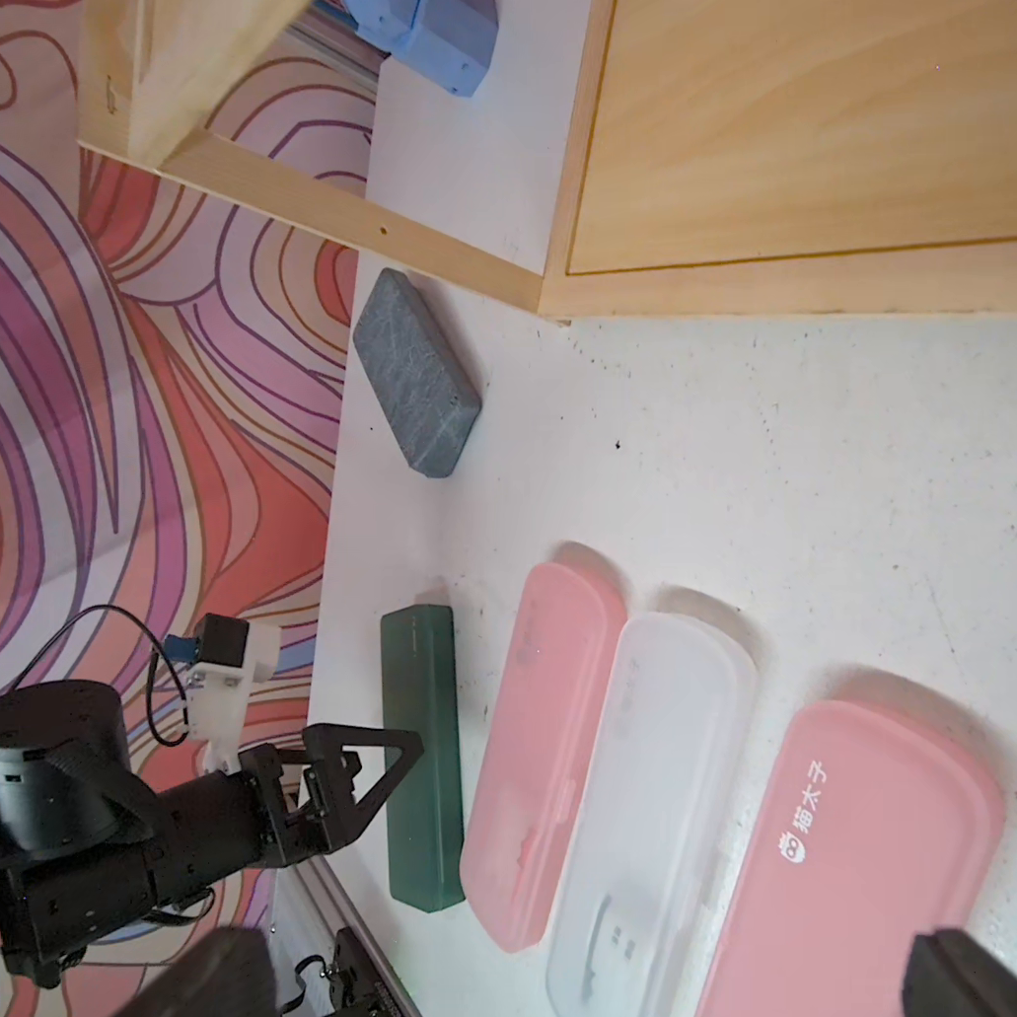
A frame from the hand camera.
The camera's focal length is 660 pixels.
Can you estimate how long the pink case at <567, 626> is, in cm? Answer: Around 22 cm, longest side.
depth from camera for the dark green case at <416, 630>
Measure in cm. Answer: Somewhere near 48 cm.
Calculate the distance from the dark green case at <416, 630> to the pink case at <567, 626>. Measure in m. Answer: Best guess: 0.15 m.
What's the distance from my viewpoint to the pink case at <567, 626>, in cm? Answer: Maybe 37 cm.
